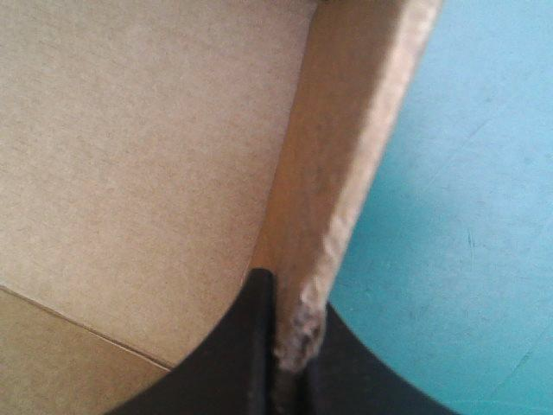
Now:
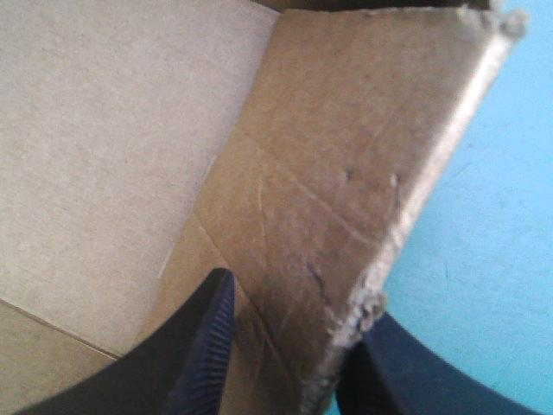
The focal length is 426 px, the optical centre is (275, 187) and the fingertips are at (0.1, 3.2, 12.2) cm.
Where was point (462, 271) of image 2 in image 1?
[486, 235]
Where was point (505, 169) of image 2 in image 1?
[528, 123]
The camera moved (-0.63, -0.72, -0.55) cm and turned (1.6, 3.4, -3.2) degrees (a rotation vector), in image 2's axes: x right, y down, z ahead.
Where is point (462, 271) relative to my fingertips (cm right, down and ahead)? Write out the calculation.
Match in image 1: (486, 235)
Lens distortion: small
Without the rotation = (486, 235) rotated by (-1.6, -3.4, 3.2) degrees = (453, 256)
Parallax in y = 256 - 271 = -15 px
Pixels from centre = 256 - 187 = 69 px
Depth = (focal length * move down - pixels from centre * move ahead) / parallax = (426 * (-0.72) - 69 * (-0.55)) / (-15) = (-306.72 - (-37.95)) / (-15) = -268.77 / (-15) = 17.9 cm
Right of the camera = (x - centre x) * depth / focal length = (462 - 275) * 17.9 / 426 = 7.9 cm
Down from the camera = (y - centre y) * depth / focal length = (271 - 187) * 17.9 / 426 = 3.5 cm
Offset = (right, down, depth) - fingertips = (7.9, 3.5, 17.9) - (0.1, 3.2, 12.2) = (7.8, 0.3, 5.7) cm
Between the fingers? no
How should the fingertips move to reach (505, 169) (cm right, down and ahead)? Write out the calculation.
Match in image 1: (528, 123)
Lens distortion: small
Without the rotation = (528, 123) rotated by (-1.6, -3.4, 3.2) degrees = (497, 150)
Parallax in y = 150 - 169 = -19 px
Pixels from centre = 150 - 187 = -37 px
Depth = (focal length * move down - pixels from centre * move ahead) / parallax = (426 * (-0.72) - (-37) * (-0.55)) / (-19) = (-306.72 - 20.35) / (-19) = -327.07 / (-19) = 17.2 cm
Right of the camera = (x - centre x) * depth / focal length = (505 - 275) * 17.2 / 426 = 9.3 cm
Down from the camera = (y - centre y) * depth / focal length = (169 - 187) * 17.2 / 426 = -0.7 cm
Offset = (right, down, depth) - fingertips = (9.3, -0.7, 17.2) - (0.1, 3.2, 12.2) = (9.2, -3.9, 5.0) cm
Between the fingers? no
